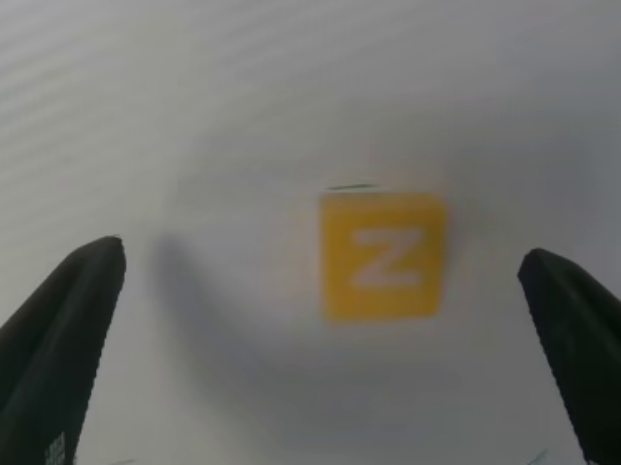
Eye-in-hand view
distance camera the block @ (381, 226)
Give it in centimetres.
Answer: I'd estimate 12.9 cm.
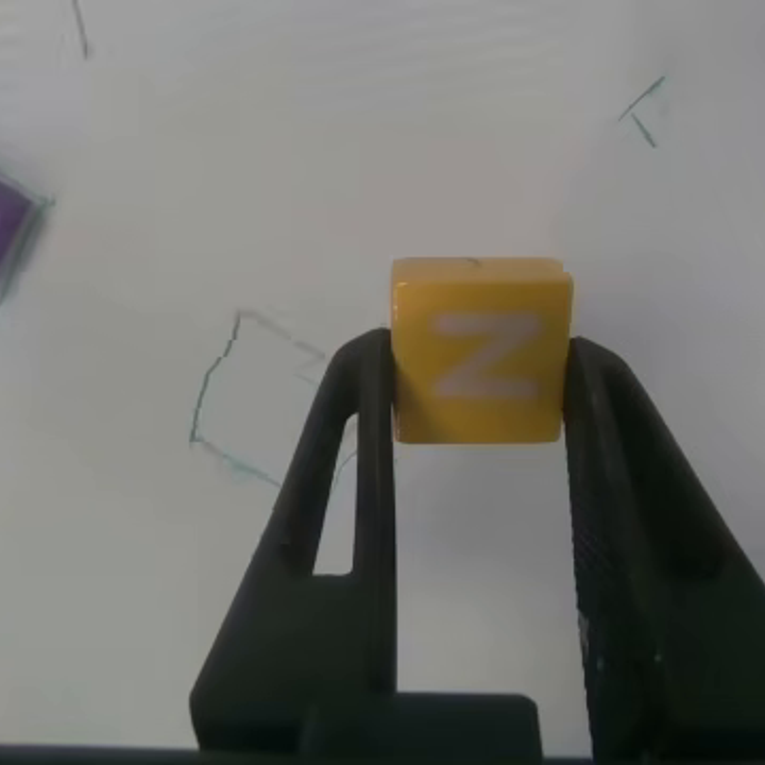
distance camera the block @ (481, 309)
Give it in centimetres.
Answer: I'd estimate 11.3 cm.
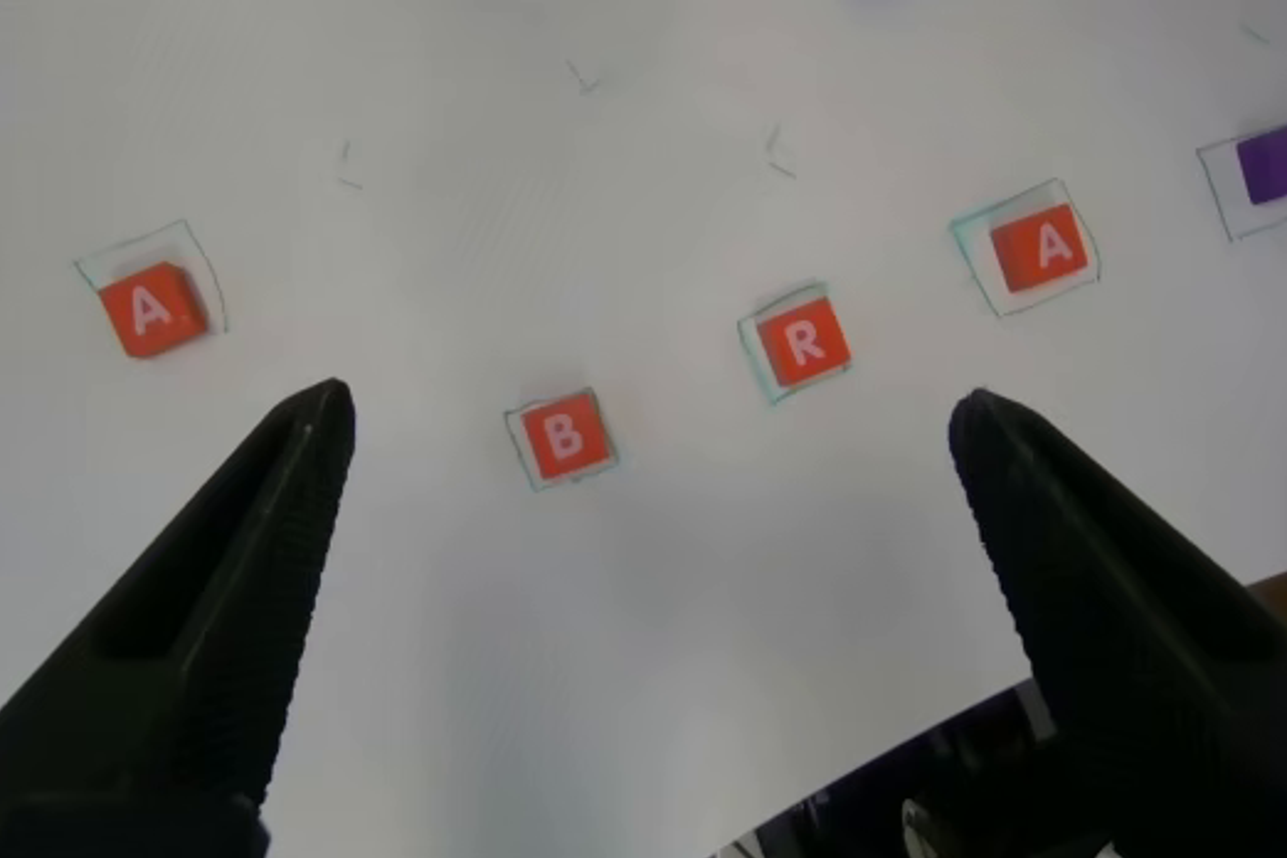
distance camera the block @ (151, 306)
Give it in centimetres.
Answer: I'd estimate 31.9 cm.
